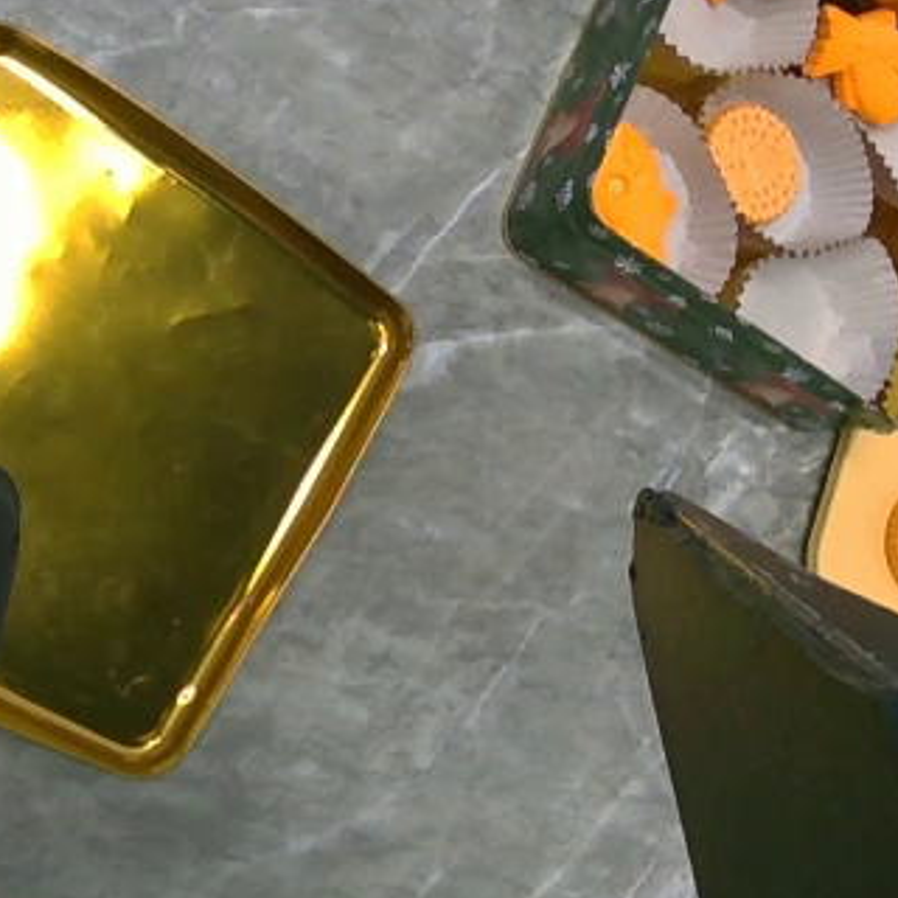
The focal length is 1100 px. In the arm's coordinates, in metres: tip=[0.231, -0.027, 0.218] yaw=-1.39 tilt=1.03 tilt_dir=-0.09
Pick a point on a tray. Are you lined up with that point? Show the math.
Tray: at (35, 287)
Going straight down, the gripper lands at: (65, 488)
Error right in the image ≈ -0.011 m
Error up in the image ≈ 0.061 m
Image right, in the arm's axes = (cos(yaw), sin(yaw)) = (cos(-1.39), sin(-1.39)) = (0.180, -0.984)
Image up, in the arm's axes = (-sin(yaw), cos(yaw)) = (0.984, 0.180)
Move = error right × image right + error up × image up = -0.011 × (0.180, -0.984) + 0.061 × (0.984, 0.180) = (0.058, 0.022) m
Target = tip + move = (0.231, -0.027) + (0.058, 0.022) = (0.289, -0.005) m
Distance to move = √(0.058² + 0.022²) = 0.062 m
Lined up (within 0.02 m)? 0.062 ≥ 0.02, so no
